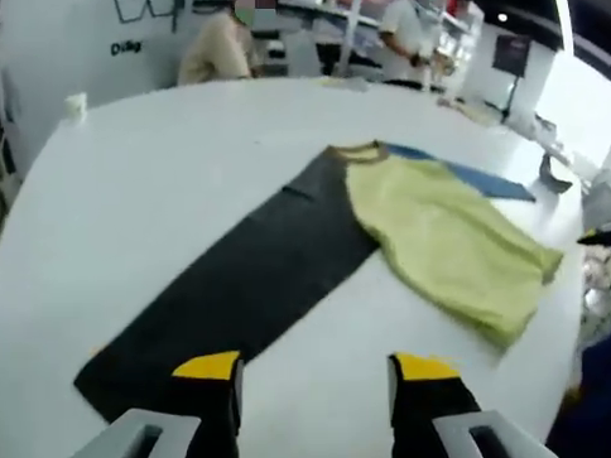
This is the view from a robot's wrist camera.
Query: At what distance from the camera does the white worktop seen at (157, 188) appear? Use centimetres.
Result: 33.6 cm
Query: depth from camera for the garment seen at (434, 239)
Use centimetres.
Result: 32.2 cm
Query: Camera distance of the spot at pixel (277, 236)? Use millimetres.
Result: 290 mm
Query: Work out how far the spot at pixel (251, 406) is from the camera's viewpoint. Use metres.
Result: 0.161 m
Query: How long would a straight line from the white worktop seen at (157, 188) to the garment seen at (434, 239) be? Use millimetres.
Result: 384 mm
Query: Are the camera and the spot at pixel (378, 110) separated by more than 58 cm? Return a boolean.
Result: true
